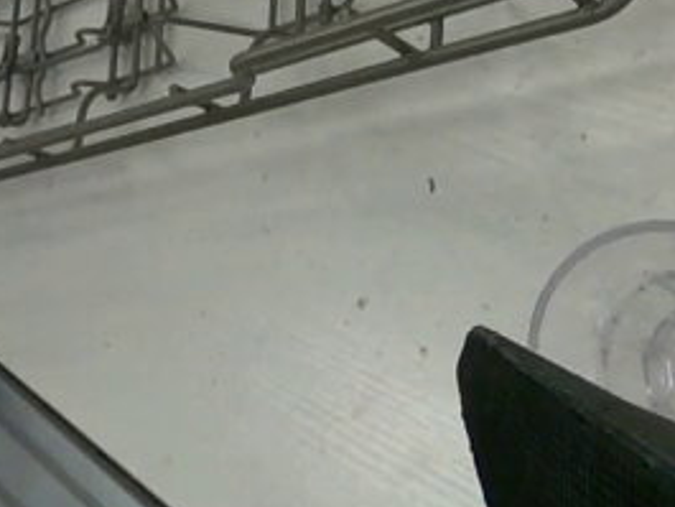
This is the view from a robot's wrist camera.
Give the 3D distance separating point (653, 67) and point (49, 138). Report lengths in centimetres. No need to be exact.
approx 25 cm

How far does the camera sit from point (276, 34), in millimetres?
It's roughly 432 mm from the lens.

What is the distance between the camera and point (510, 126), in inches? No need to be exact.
Point (510, 126) sits about 14 in away.

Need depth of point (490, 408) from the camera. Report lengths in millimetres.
It's roughly 140 mm from the lens.

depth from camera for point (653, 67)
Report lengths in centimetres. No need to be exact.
Roughly 34 cm.

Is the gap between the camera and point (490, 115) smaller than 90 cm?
yep

